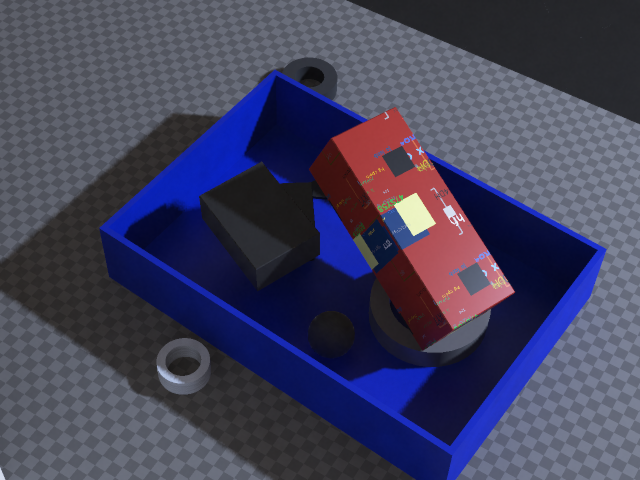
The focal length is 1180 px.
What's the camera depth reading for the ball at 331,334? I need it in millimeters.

1044 millimetres.

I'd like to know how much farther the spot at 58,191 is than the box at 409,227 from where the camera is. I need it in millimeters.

186 millimetres.

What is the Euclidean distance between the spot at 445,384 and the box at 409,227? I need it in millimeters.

155 millimetres.

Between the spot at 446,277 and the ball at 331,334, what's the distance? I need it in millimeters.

118 millimetres.

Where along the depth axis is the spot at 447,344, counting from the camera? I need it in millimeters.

1058 millimetres.

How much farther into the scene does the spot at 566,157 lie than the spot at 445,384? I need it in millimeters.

176 millimetres.

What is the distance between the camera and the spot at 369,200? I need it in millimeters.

1007 millimetres.

